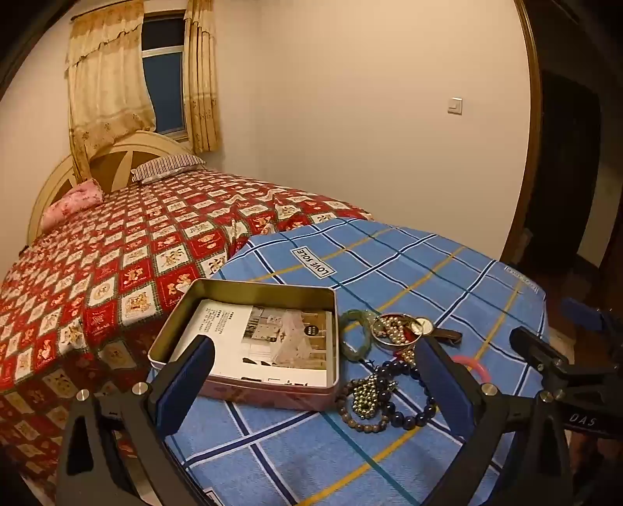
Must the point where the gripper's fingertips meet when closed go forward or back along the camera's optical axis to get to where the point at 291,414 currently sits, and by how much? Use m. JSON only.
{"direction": "forward", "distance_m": 0.077}

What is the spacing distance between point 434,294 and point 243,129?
2.523 m

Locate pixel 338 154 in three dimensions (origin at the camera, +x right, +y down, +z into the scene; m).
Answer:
(0.180, -0.843, 1.632)

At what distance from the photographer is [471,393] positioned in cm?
6.0

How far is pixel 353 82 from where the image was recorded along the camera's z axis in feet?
4.099

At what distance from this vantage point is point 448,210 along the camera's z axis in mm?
1222

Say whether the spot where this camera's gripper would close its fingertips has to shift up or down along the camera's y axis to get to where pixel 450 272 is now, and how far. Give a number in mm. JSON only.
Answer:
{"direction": "up", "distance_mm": 27}

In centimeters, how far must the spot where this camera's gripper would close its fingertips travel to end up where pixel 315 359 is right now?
15.5

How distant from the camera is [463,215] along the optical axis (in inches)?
45.78

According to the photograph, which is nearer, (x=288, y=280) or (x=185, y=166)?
(x=288, y=280)

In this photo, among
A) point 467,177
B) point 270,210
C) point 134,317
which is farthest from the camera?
point 467,177

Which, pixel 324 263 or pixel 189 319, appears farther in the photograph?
pixel 324 263

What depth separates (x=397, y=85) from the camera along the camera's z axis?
1066 millimetres

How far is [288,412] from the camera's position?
210 millimetres

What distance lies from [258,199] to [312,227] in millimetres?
340

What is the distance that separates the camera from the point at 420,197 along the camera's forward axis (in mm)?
1326

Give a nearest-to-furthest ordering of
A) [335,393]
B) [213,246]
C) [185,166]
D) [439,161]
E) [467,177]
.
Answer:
[335,393] → [213,246] → [467,177] → [439,161] → [185,166]

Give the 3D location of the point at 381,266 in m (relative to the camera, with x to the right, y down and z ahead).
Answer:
(0.124, -0.003, 0.430)

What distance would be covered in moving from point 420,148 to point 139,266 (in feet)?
4.732

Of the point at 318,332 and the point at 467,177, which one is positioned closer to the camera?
the point at 318,332

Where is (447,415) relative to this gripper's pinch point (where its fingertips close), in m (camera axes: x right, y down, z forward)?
(0.051, 0.021, -0.064)

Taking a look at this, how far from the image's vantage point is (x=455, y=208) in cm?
118.1

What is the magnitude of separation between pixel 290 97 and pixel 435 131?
4.211 ft

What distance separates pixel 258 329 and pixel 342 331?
0.364ft

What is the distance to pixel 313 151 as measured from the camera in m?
1.784

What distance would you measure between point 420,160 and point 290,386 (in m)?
1.425

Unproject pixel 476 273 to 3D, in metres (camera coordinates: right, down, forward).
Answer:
(0.315, 0.011, 0.387)
